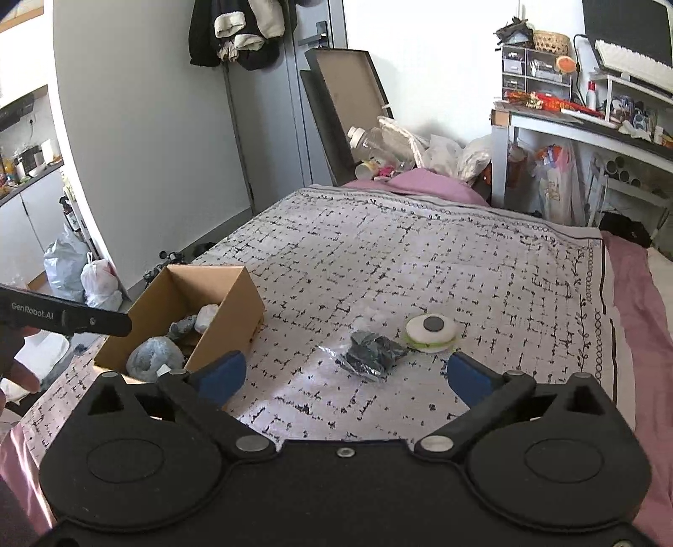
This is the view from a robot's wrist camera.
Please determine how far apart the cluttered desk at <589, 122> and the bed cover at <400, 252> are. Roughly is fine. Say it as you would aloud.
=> five hundred ninety-one millimetres
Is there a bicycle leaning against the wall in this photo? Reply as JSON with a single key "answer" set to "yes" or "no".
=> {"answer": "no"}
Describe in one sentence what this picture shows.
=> A black gripper with blue-tipped fingers is held over a bed with a black-and-white patterned cover, on which sit an open cardboard box, a dark item in clear plastic and a round white-and-green object, with a cluttered desk and a grey door in the background.
